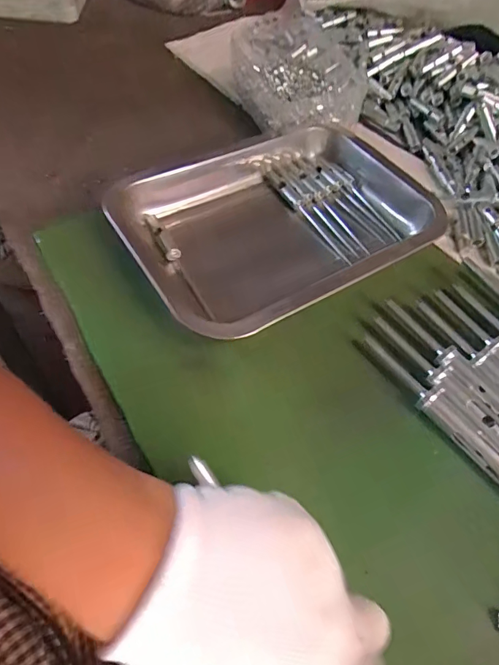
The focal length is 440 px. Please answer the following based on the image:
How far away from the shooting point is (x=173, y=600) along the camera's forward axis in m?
0.157

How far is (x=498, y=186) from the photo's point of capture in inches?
17.11

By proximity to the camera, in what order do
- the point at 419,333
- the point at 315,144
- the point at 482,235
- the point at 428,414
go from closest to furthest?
the point at 428,414
the point at 419,333
the point at 482,235
the point at 315,144

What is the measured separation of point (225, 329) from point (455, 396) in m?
0.166

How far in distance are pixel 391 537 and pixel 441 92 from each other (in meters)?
0.488

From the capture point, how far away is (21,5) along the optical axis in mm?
572

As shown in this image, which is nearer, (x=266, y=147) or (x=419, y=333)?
(x=419, y=333)

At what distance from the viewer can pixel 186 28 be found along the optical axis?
62.9cm

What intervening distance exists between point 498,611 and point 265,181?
1.252ft

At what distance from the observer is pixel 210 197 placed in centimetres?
41.4

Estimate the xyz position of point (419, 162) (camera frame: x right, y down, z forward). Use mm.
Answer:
(184, -185, 480)

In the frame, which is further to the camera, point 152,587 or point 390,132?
point 390,132

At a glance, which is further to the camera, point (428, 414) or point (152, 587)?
point (428, 414)

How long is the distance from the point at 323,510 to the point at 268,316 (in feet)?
0.425

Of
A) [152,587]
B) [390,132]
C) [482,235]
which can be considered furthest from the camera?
[390,132]

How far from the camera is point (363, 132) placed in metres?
0.478

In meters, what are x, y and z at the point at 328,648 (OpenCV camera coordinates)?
(0.029, 0.116, 0.160)

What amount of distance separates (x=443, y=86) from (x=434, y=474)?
0.448 m

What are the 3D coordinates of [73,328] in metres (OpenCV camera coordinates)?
(-0.133, -0.003, 0.331)

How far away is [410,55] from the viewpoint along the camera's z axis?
531 mm

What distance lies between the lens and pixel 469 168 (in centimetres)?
45.0

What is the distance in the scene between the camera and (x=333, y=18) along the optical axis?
1.862ft
